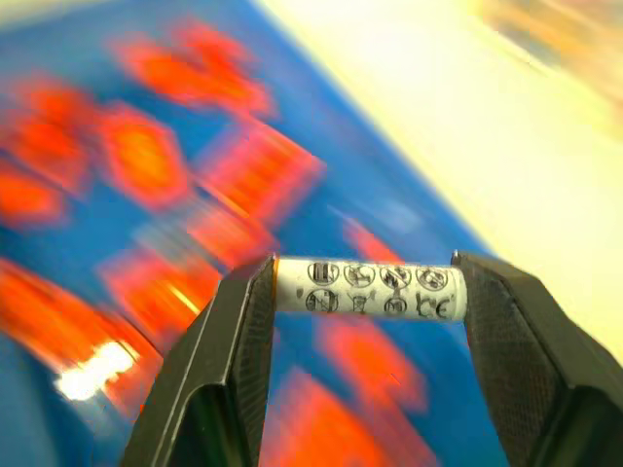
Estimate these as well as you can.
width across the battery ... 1.3 cm
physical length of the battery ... 4.6 cm
